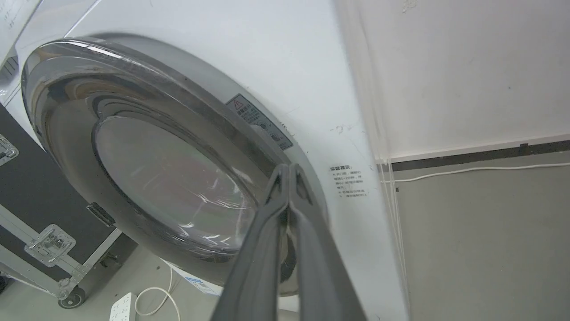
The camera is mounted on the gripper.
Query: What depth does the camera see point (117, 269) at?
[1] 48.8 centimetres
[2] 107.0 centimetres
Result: [2] 107.0 centimetres
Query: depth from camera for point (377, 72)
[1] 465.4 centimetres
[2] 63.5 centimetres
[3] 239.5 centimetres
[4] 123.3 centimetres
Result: [2] 63.5 centimetres
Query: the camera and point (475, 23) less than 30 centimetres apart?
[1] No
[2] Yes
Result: [1] No
